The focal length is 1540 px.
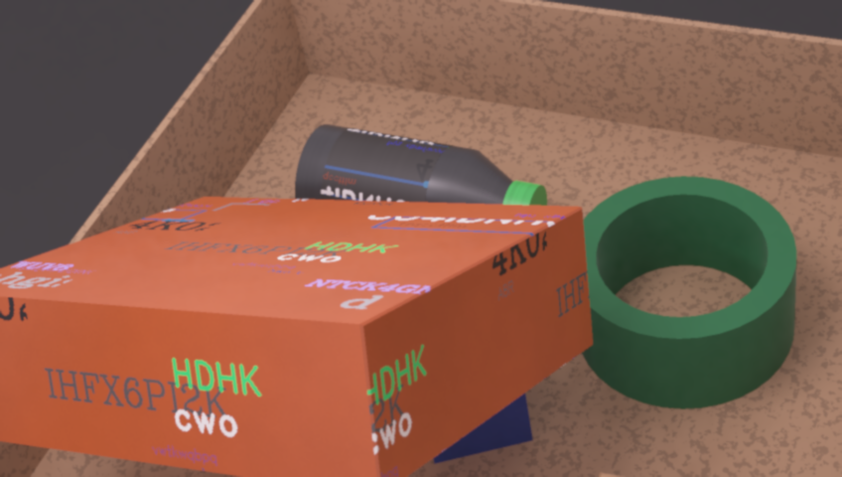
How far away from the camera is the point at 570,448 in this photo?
68.2cm

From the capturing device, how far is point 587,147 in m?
0.819

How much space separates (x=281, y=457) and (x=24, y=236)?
1.244ft

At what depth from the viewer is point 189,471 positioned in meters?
0.706

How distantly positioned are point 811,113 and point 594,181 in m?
0.114

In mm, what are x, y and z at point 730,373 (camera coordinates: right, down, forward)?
(135, 59, 674)

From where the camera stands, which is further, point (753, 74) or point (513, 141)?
point (513, 141)

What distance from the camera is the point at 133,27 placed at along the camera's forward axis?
0.967m

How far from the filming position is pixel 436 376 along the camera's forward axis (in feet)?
1.709

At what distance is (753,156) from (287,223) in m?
0.278

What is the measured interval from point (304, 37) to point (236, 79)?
0.231 ft

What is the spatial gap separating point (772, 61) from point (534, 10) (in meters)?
0.125

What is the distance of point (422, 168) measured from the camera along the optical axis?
0.749 metres

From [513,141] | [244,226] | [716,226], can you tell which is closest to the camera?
[244,226]

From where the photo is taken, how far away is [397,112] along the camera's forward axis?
33.99 inches

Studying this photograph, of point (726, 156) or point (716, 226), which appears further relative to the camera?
point (726, 156)

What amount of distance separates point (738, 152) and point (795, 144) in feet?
0.096

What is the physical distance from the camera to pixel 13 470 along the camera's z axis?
2.312ft

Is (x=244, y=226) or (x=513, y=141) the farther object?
(x=513, y=141)

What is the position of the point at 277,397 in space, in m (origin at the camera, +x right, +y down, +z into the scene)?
(-0.047, 0.052, 0.507)

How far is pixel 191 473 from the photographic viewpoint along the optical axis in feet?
2.311

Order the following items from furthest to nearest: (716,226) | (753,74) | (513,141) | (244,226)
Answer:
(513,141), (753,74), (716,226), (244,226)

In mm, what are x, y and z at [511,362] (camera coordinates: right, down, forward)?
(33, 45, 567)
